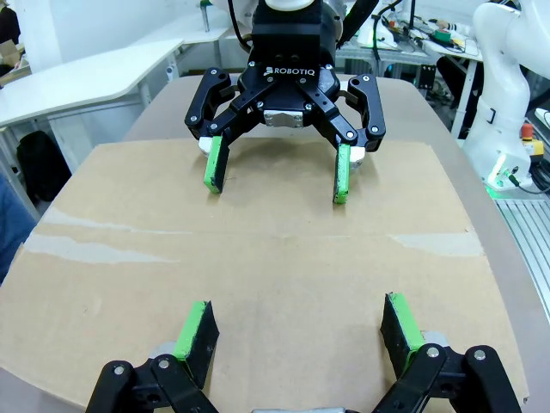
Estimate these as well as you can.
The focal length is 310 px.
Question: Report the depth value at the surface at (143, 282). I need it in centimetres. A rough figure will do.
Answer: 17

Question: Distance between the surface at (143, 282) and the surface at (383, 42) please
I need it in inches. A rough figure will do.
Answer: 65

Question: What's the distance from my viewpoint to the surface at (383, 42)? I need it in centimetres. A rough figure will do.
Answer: 139

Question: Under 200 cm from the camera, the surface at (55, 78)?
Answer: yes

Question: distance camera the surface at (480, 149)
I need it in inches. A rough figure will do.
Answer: 22

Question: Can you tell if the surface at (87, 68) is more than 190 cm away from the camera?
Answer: no

